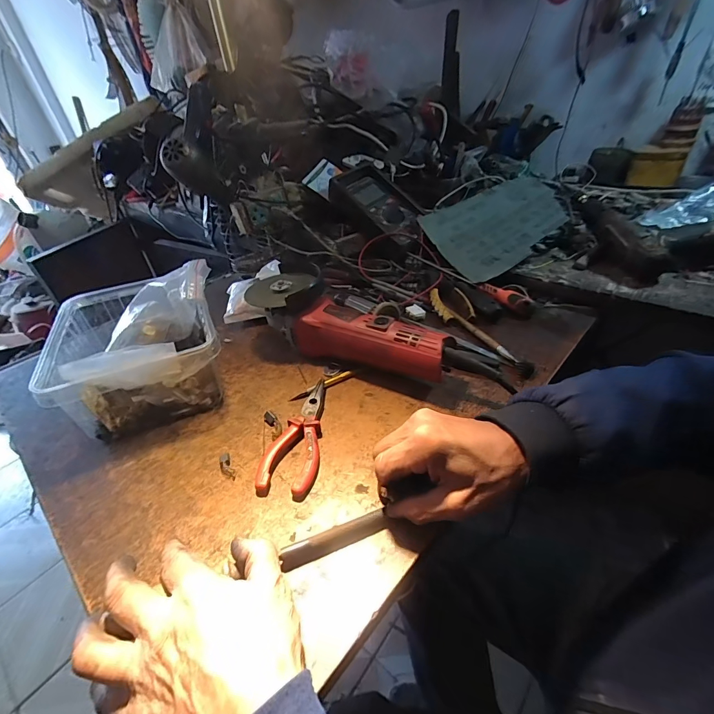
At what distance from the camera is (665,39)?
0.707 meters

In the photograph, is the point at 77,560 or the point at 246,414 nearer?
the point at 77,560

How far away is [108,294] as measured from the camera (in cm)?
49.6

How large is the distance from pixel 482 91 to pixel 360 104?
1.039 ft

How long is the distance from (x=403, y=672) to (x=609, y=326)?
0.843 metres

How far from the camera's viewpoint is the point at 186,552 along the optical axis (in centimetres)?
26.3

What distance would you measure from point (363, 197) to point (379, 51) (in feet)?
1.646

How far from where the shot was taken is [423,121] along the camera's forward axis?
0.918 meters

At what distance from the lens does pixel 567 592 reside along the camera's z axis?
47.2cm

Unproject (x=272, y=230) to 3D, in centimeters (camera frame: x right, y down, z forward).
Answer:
(-16.5, -24.8, 72.6)

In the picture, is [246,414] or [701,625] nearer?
[701,625]

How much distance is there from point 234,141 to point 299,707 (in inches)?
28.07

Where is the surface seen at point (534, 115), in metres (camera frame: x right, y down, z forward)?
(0.442, -0.601, 0.925)

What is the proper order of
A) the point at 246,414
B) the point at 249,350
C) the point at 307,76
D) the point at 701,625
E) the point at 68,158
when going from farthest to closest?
the point at 68,158, the point at 307,76, the point at 249,350, the point at 246,414, the point at 701,625

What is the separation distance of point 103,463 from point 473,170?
850 mm

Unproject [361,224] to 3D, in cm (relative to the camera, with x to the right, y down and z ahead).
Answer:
(0.9, -24.9, 69.5)

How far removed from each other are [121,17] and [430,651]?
2752mm

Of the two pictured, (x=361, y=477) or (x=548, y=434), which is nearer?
(x=548, y=434)

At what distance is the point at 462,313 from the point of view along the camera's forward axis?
561 mm

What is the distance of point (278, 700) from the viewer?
7.48 inches

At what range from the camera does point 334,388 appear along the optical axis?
1.474ft

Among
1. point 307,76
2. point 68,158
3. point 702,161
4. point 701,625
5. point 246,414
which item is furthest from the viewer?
point 68,158

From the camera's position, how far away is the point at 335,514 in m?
0.323
